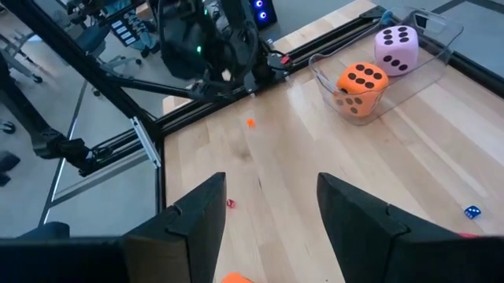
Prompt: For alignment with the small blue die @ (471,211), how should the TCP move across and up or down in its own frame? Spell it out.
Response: right by three hundred seventeen millimetres, then down by one hundred seventy-six millimetres

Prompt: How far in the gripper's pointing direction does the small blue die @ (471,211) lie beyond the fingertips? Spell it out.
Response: two hundred twenty millimetres

